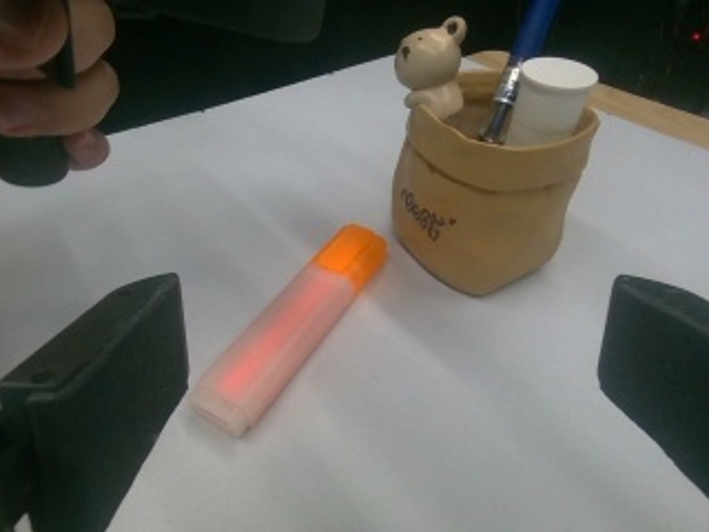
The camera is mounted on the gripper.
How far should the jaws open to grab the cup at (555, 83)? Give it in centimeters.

2.4 centimeters.

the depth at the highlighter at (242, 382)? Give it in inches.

7.0 inches.

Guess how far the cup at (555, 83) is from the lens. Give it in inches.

6.7 inches.

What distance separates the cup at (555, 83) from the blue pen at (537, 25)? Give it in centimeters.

5.6 centimeters.

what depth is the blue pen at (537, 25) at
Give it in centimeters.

20.9 centimeters.

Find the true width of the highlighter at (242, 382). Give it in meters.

0.026 meters.

